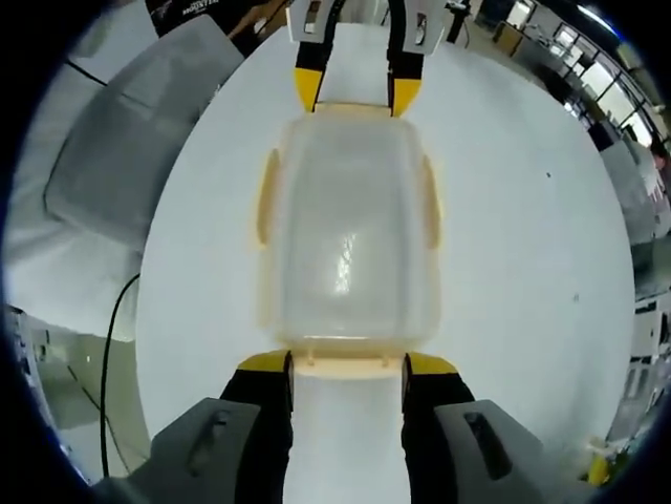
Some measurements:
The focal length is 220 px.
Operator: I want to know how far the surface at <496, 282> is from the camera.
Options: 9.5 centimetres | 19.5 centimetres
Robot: 19.5 centimetres
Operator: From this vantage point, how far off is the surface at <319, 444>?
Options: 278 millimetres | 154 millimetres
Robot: 154 millimetres
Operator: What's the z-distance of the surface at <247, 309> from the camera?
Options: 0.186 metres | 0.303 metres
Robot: 0.186 metres
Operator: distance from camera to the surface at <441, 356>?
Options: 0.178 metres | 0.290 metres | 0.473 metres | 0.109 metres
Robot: 0.178 metres
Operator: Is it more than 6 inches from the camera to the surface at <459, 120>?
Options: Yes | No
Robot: Yes
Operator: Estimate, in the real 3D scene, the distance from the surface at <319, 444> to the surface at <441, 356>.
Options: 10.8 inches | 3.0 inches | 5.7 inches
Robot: 5.7 inches
